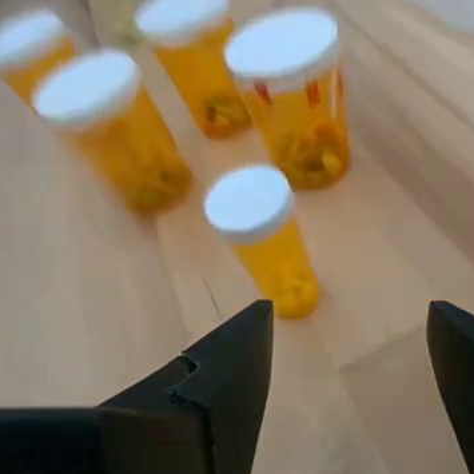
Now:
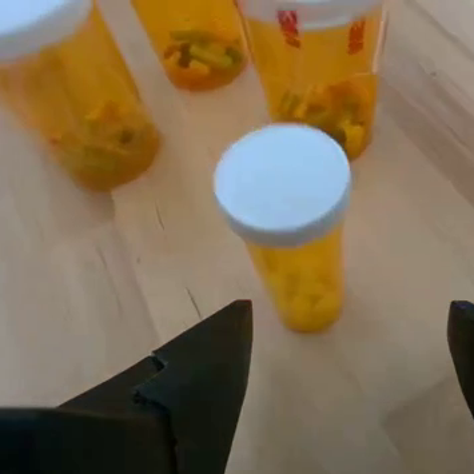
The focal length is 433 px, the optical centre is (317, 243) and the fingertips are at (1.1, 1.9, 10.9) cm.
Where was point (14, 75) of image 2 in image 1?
[91, 137]
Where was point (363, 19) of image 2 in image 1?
[315, 81]
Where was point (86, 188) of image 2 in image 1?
[137, 215]
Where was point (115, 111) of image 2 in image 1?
[160, 158]
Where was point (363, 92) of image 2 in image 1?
[338, 132]
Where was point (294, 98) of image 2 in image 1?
[288, 140]
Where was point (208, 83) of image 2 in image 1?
[230, 132]
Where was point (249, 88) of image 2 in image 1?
[260, 134]
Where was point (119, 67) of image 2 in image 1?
[161, 127]
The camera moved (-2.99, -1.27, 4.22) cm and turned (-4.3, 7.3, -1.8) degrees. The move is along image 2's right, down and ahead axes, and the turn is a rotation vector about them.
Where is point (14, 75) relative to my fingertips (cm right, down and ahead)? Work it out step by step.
In image 1: (91, 137)
Lens distortion: small
Without the rotation = (91, 137) rotated by (4.3, -7.3, 1.8) degrees = (13, 83)
Disparity in y = 83 - 75 = 8 px, too small to triangulate
Depth: about 11.7 cm
Right of the camera = (x - centre x) * depth / focal length = (14 - 317) * 11.7 / 433 = -8.2 cm
Down from the camera = (y - centre y) * depth / focal length = (75 - 243) * 11.7 / 433 = -4.5 cm
Offset = (right, down, depth) - fingertips = (-8.2, -4.5, 11.7) - (1.1, 1.9, 10.9) = (-9.3, -6.4, 0.8) cm
Would the fingertips close on that exact spot? no
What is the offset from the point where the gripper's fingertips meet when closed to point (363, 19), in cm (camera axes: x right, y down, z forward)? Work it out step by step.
In image 1: (315, 81)
Lens distortion: small
Without the rotation = (315, 81) rotated by (4.3, -7.3, 1.8) degrees = (264, 40)
Disparity in x = 264 - 363 = -99 px
Pixels from centre = 264 - 317 = -53 px
Depth = (focal length * move right - pixels from centre * move ahead) / disparity = (433 * (-2.99) - (-53) * 4.22) / (-99) = (-1294.67 - (-223.66)) / (-99) = -1071.01 / (-99) = 10.8 cm
Right of the camera = (x - centre x) * depth / focal length = (363 - 317) * 10.8 / 433 = 1.1 cm
Down from the camera = (y - centre y) * depth / focal length = (19 - 243) * 10.8 / 433 = -5.6 cm
Offset = (right, down, depth) - fingertips = (1.1, -5.6, 10.8) - (1.1, 1.9, 10.9) = (0.0, -7.5, -0.1) cm
Would the fingertips close on that exact spot? no
